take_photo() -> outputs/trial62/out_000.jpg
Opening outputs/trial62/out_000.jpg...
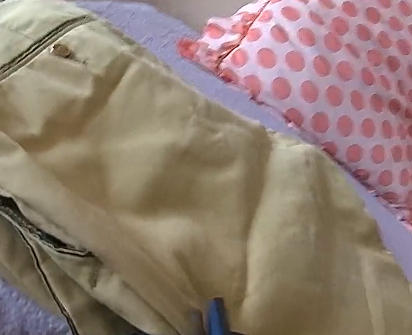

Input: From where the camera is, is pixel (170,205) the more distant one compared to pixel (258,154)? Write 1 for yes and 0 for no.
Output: 0
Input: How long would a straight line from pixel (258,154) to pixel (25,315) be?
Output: Going straight from pixel (258,154) to pixel (25,315) covers 0.194 metres.
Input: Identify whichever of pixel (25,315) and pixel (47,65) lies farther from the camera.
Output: Of pixel (25,315) and pixel (47,65), the one farther from the camera is pixel (47,65).
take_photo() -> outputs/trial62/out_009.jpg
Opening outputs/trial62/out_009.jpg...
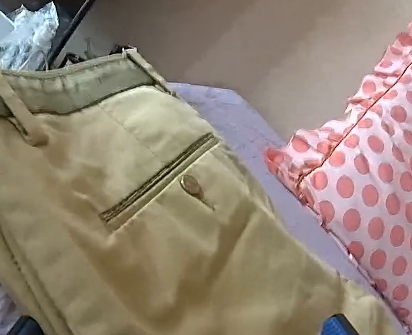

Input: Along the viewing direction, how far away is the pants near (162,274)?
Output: In camera coordinates, the pants near (162,274) has a depth of 0.143 metres.
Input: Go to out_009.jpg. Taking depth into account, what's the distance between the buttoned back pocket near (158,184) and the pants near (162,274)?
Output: Measured point to point, the buttoned back pocket near (158,184) and the pants near (162,274) are 0.053 metres apart.
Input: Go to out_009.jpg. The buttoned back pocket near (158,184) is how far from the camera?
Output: The buttoned back pocket near (158,184) lies at roughly 0.182 metres from the camera.
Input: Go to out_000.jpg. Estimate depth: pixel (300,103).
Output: Pixel (300,103) sits 0.462 metres from the camera.
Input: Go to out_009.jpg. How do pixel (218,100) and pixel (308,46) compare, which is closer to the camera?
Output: Checking pixel (218,100) against pixel (308,46), the one with less depth is pixel (218,100).
